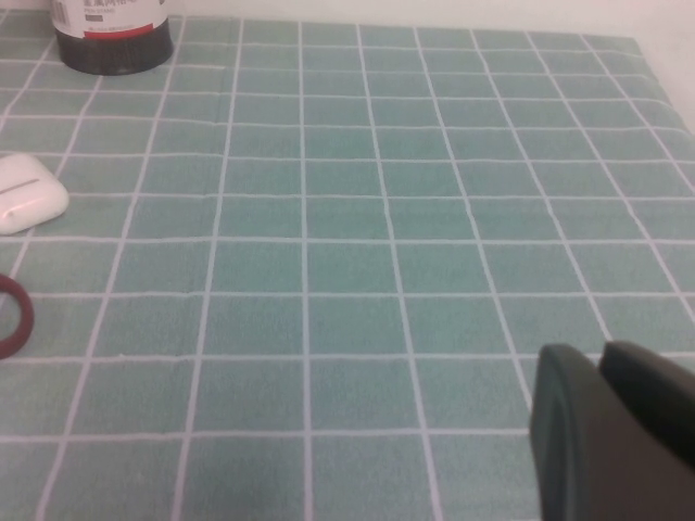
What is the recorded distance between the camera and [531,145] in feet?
1.41

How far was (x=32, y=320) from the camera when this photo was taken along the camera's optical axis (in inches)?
11.43

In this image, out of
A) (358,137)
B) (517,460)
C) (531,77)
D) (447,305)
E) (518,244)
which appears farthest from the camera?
(531,77)

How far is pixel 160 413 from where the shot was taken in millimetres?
266

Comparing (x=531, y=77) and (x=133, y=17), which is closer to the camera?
(x=133, y=17)

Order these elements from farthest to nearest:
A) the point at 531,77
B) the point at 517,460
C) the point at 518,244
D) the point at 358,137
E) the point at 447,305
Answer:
the point at 531,77 > the point at 358,137 > the point at 518,244 > the point at 447,305 > the point at 517,460

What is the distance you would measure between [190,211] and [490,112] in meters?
0.23

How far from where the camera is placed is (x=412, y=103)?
459 millimetres

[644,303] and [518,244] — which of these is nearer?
[644,303]

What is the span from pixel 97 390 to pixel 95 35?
0.28m

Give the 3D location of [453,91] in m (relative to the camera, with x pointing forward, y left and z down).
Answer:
(0.475, -0.083, -0.128)

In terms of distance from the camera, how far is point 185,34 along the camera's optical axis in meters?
0.51

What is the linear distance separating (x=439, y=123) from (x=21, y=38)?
31.5cm

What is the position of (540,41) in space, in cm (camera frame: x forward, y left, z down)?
(54.5, -16.7, -18.7)

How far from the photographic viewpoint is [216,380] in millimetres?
278

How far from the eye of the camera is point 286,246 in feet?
1.12

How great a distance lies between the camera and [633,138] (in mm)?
445

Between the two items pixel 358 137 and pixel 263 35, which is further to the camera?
pixel 263 35

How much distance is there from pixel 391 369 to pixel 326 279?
62 mm

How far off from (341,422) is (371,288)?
0.262 feet

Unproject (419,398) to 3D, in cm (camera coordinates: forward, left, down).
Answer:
(27.8, -3.5, 5.6)

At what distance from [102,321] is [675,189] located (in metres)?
0.34

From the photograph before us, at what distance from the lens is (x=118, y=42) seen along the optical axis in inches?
17.87
